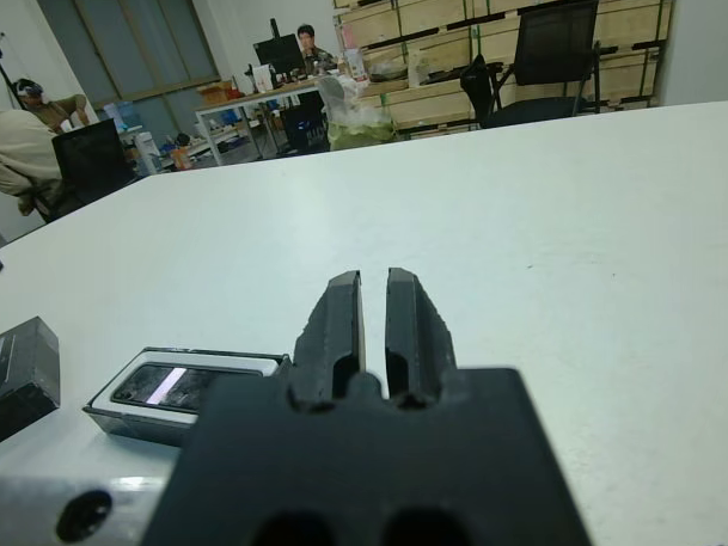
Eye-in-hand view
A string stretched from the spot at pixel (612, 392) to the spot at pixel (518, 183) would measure 27.0 cm.
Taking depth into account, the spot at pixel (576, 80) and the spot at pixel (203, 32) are 425.4 cm apart.
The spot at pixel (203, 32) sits 436.5 cm from the camera.
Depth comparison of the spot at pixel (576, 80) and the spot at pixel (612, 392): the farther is the spot at pixel (576, 80).
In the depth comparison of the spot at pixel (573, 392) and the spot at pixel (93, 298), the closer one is the spot at pixel (573, 392).
